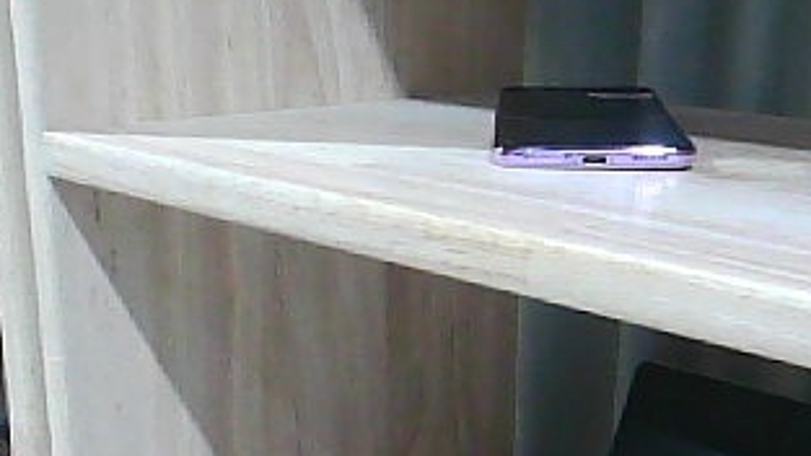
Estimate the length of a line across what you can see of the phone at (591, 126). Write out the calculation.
True size ≈ 7.3 cm
Endpoints: (496, 126), (677, 126)
Size in the image = 677 - 496 = 181 px
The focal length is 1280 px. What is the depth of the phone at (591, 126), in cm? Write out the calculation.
Depth = focal length * true size / size in the image = 1280 * 7.3 / 181 = 51.6 cm
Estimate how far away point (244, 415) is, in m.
0.619
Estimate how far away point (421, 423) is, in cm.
72.3
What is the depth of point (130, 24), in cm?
52.6
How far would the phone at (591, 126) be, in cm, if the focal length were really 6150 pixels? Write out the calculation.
Depth = focal length * true size / size in the image = 6150 * 7.3 / 181 = 248.0 cm
